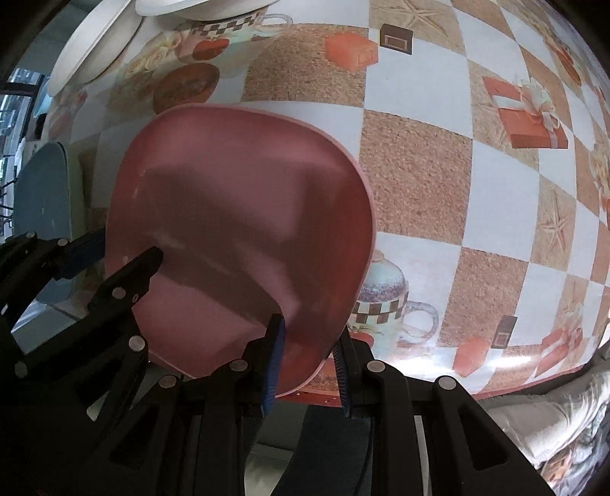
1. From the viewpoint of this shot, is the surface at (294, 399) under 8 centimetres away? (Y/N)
N.
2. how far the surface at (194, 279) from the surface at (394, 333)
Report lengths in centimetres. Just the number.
13.4
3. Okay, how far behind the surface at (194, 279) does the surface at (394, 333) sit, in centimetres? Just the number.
2.8
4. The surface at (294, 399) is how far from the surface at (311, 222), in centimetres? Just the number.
15.1
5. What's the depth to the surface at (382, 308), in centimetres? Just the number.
14.6
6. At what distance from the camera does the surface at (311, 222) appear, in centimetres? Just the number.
10.9
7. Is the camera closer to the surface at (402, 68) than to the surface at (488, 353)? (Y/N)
Y.
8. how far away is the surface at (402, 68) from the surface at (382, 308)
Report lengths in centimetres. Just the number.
16.2
